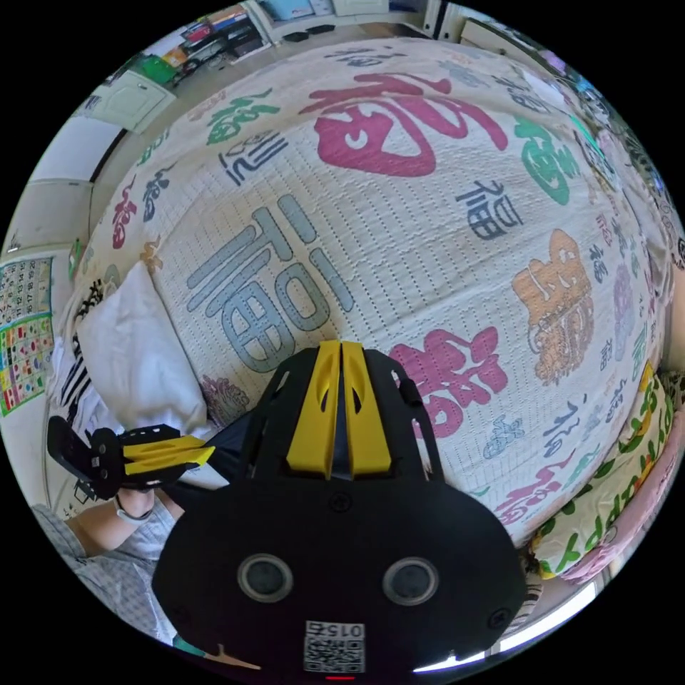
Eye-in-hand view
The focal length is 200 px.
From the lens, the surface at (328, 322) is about 15 centimetres away.
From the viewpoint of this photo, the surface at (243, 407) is 18 centimetres away.
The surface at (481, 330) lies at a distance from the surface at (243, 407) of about 22 centimetres.
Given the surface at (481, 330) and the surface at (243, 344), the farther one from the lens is the surface at (243, 344).
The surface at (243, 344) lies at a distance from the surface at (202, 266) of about 8 centimetres.
